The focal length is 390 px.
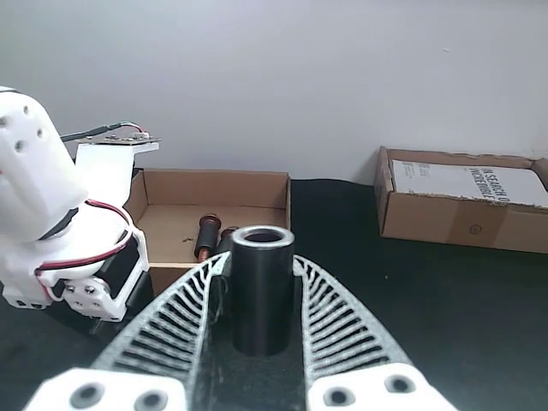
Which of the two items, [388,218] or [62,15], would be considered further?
[62,15]

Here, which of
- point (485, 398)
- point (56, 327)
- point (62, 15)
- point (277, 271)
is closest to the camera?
point (277, 271)

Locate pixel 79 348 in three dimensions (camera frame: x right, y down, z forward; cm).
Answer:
(-13.1, 10.2, 26.8)

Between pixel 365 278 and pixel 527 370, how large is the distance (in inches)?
4.87

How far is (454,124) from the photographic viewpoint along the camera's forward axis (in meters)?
0.432

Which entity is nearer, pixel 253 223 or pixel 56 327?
pixel 56 327

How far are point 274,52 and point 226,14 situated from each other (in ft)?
0.205

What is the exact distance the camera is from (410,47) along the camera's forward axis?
40.0 centimetres

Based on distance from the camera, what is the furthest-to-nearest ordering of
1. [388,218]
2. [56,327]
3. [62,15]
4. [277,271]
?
[62,15], [388,218], [56,327], [277,271]

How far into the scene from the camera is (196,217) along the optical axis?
0.405 m

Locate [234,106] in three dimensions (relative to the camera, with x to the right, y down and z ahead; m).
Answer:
(-0.043, -0.108, 0.453)

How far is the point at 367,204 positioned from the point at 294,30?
0.661 feet

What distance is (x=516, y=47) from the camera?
1.273 feet

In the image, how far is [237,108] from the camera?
0.454 metres

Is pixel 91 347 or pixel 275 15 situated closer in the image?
pixel 91 347

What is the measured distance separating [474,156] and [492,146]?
0.021 m

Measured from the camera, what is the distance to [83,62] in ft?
1.484

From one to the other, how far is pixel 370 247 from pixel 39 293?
0.885ft

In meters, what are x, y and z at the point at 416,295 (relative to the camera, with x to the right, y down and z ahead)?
(0.115, 0.076, 0.310)

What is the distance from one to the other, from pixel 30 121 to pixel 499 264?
363 mm

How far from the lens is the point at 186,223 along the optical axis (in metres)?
0.394

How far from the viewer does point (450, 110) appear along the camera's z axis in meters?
0.425

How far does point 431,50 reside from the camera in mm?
399
